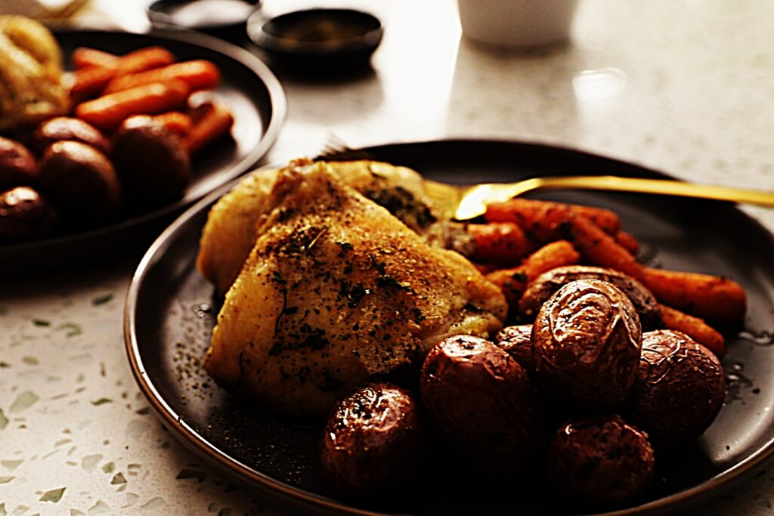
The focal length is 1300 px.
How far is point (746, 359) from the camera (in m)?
0.50
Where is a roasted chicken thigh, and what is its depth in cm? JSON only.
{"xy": [337, 296], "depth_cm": 47.3}
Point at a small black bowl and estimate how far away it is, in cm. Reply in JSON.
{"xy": [317, 36], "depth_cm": 80.9}
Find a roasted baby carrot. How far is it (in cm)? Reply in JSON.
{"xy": [551, 208], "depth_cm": 56.7}
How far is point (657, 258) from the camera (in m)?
0.56
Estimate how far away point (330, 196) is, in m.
0.51
